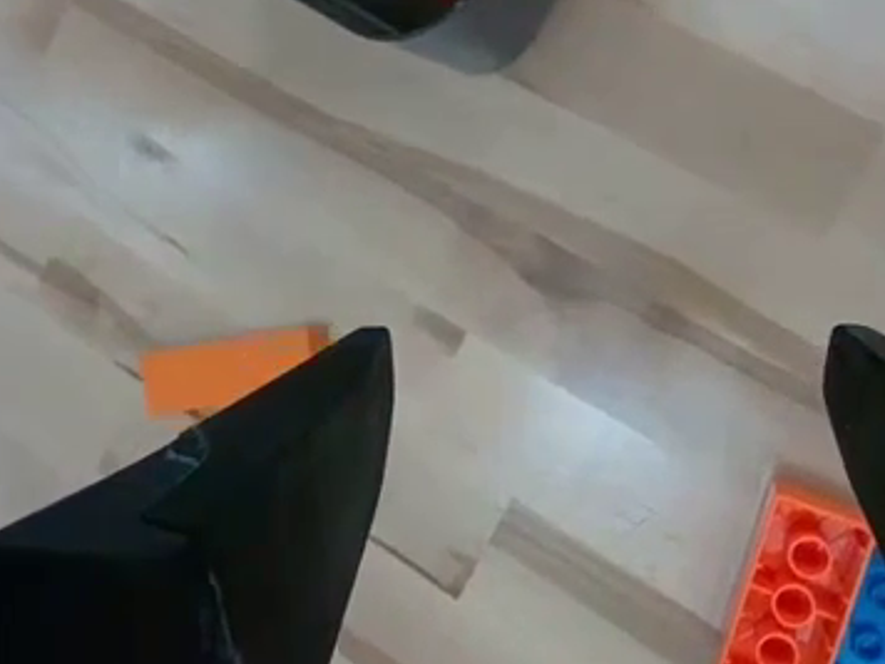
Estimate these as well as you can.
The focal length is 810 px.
Q1. Suppose the picture is rotated 360 degrees. Which side of the gripper would the orange block at pixel (814, 535) then be on, right or left?
A: right B: left
A1. A

Q2. To lose sight of the orange block at pixel (814, 535) as quickly as possible by panning, which way should the camera go, left or right?
A: left B: right
A2. A

